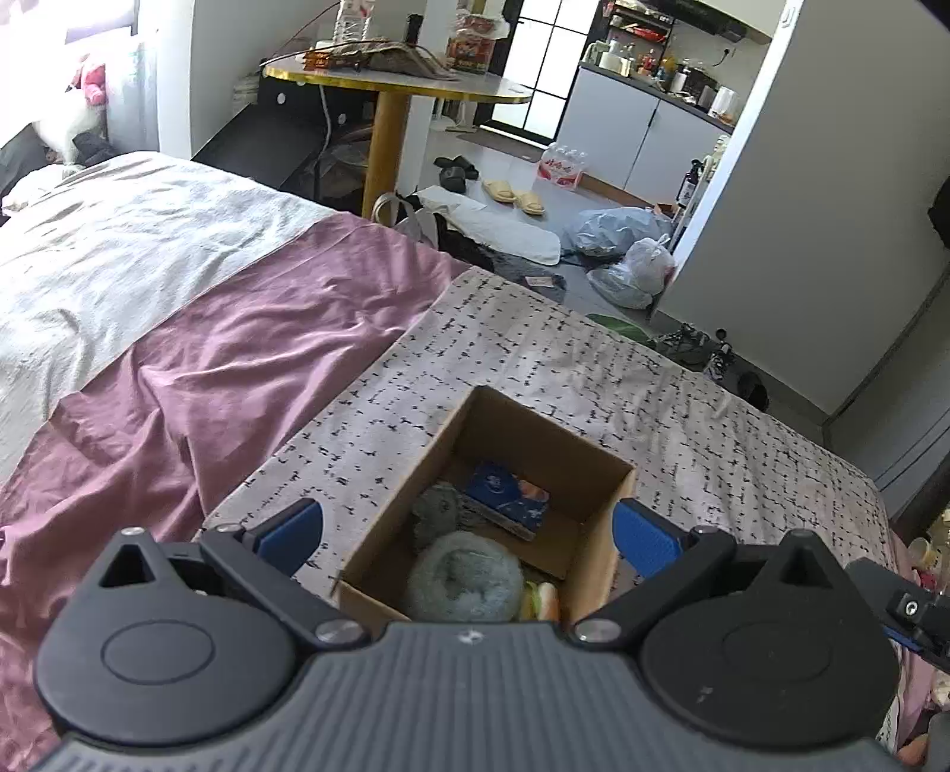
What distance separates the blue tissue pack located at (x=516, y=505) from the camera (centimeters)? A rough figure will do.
36 centimeters

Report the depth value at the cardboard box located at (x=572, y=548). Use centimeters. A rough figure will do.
37 centimeters

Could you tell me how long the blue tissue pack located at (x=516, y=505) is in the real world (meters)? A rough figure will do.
0.07 meters

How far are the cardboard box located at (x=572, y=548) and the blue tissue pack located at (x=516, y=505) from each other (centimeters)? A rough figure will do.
7 centimeters

